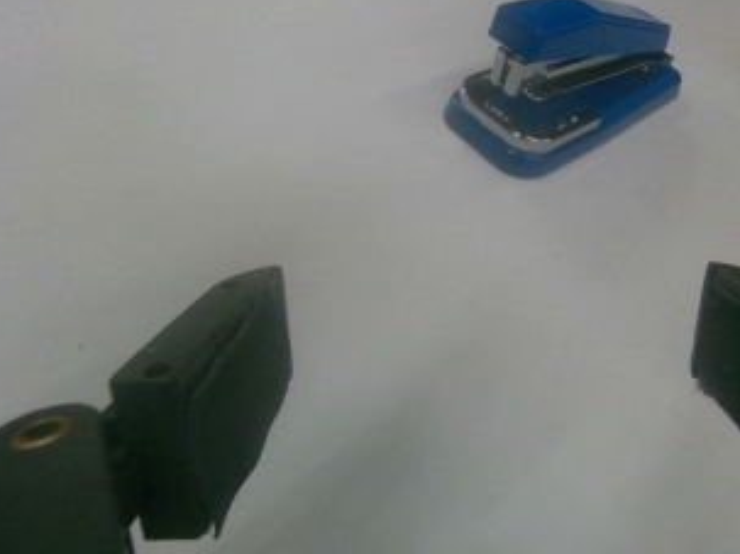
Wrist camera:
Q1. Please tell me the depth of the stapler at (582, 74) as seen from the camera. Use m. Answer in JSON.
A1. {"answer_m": 0.24}

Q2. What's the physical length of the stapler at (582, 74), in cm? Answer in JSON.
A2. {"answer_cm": 10}

